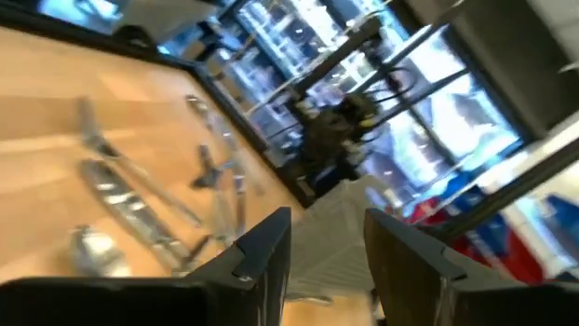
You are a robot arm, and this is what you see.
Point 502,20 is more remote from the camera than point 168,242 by 100.8 inches.
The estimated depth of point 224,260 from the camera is 2.6 inches.
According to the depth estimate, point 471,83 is 124.5 inches from the camera.
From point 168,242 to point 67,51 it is 11.6 inches.
